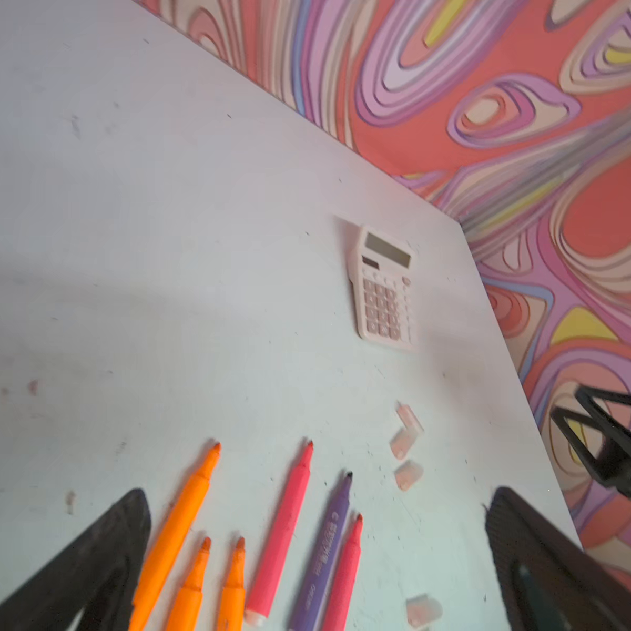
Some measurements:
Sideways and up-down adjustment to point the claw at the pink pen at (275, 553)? left 1.2 inches and down 6.6 inches
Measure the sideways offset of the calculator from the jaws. right 3.5 inches
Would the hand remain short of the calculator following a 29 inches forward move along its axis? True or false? false
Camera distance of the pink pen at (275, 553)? approximately 9.8 inches
